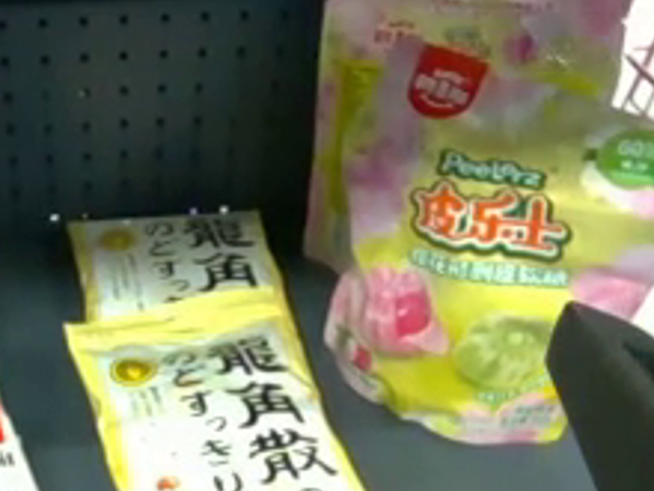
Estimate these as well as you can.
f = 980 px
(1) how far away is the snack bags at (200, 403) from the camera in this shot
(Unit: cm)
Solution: Around 51 cm
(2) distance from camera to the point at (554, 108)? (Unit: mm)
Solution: Around 515 mm
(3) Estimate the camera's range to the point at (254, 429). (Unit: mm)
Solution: Around 508 mm
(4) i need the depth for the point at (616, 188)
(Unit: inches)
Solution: Around 19 in
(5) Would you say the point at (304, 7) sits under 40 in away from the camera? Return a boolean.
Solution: True
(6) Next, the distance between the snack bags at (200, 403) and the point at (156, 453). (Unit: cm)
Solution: Around 4 cm
